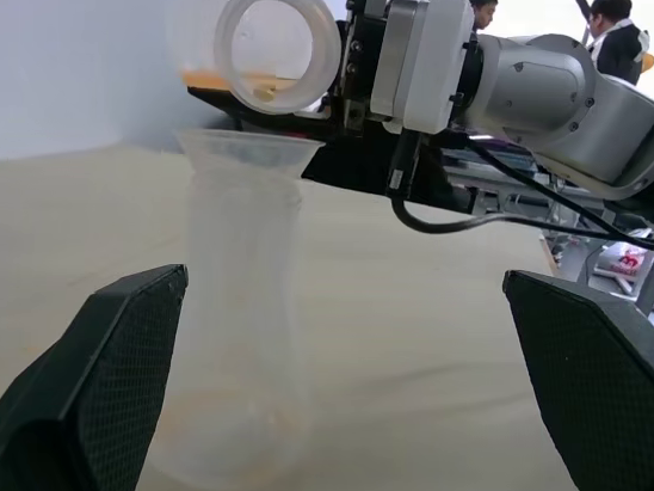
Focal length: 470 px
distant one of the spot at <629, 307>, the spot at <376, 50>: The spot at <376, 50>
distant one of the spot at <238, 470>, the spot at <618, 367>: The spot at <238, 470>
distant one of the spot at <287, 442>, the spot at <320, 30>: The spot at <287, 442>
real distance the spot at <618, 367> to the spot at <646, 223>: 0.287 metres
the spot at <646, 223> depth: 0.301 metres
